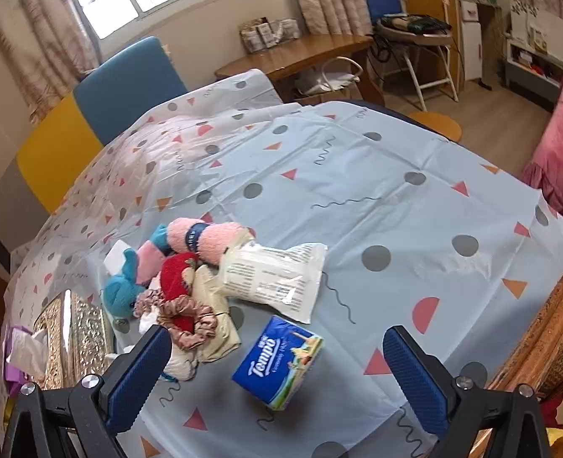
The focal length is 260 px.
<question>how far away is the surface at [82, 292] from the camera in this shot</question>
<answer>Somewhere near 384 millimetres.</answer>
<question>Compute the depth of the surface at [254, 169] in camera coordinates.</question>
<answer>422 millimetres.</answer>
<question>How far off is the surface at [192, 237] from whoever took this picture?</question>
<answer>About 317 millimetres from the camera.</answer>
<question>the surface at [327, 167] further than 200 millimetres from cam</question>
<answer>Yes</answer>
<question>what's the gap in depth from the surface at [436, 338] to the surface at [346, 54]</question>
<answer>Something like 608 millimetres.</answer>
<question>What is the depth value of the surface at [252, 245]?</question>
<answer>274 millimetres, roughly.</answer>
<question>how far apart the surface at [254, 169] and the surface at [346, 54]</question>
<answer>approx 733 millimetres</answer>
<question>Length of the straight line joining the surface at [82, 292] and the surface at [252, 245]?</question>
<answer>I get 389 millimetres.</answer>
